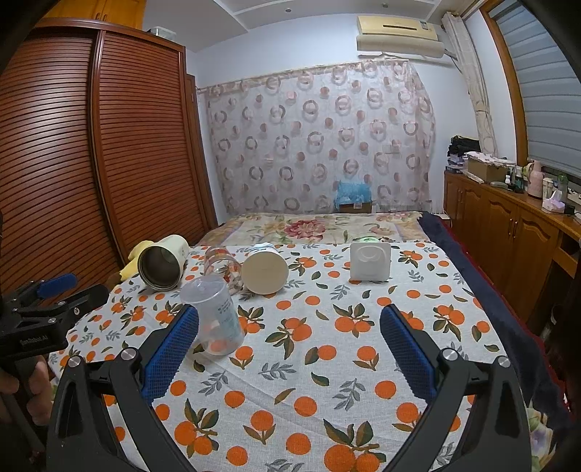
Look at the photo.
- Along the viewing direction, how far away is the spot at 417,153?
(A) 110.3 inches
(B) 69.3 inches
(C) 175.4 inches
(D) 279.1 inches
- (B) 69.3 inches
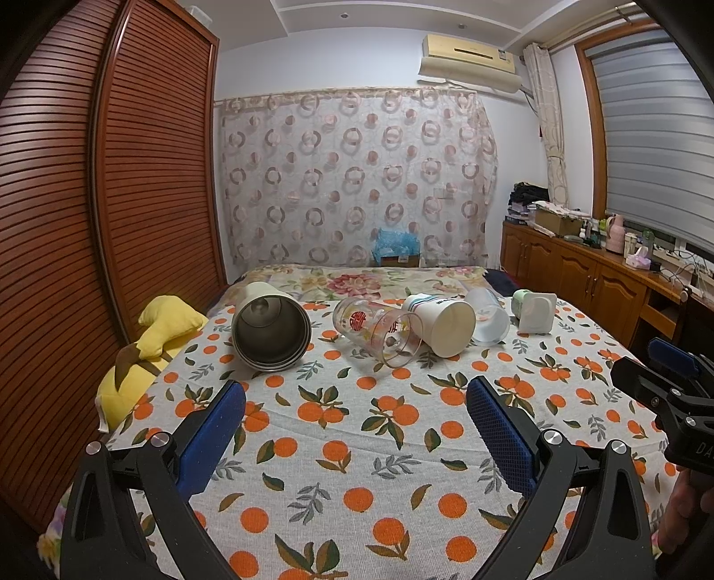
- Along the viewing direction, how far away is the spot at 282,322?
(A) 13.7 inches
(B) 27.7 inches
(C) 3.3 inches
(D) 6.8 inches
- (A) 13.7 inches
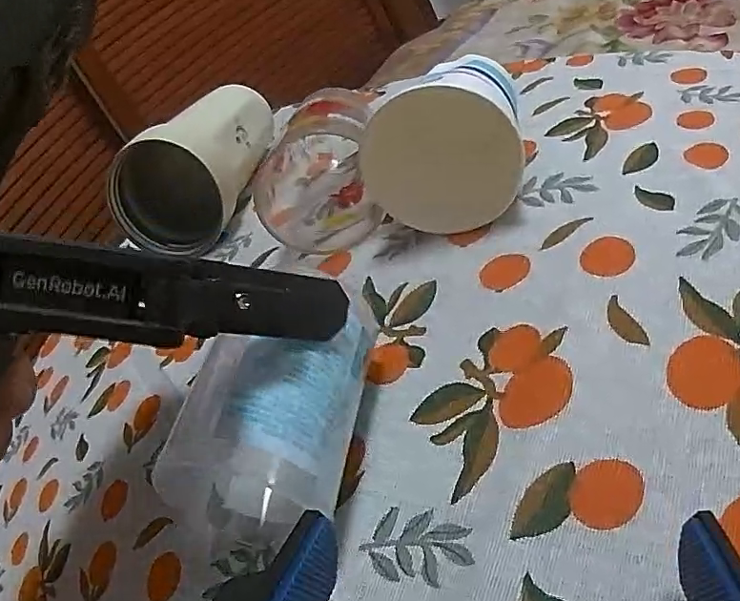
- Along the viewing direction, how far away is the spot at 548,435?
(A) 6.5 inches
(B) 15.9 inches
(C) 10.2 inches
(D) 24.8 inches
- (A) 6.5 inches
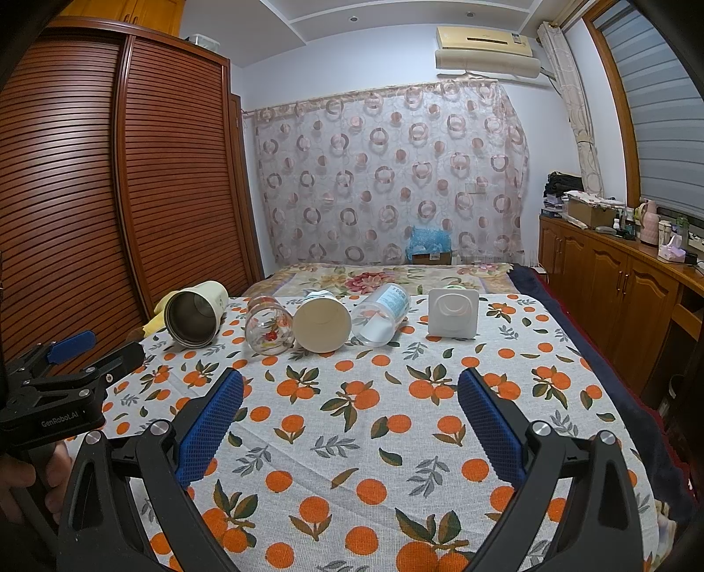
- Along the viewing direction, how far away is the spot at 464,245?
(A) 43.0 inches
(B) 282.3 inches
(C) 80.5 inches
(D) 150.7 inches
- (C) 80.5 inches
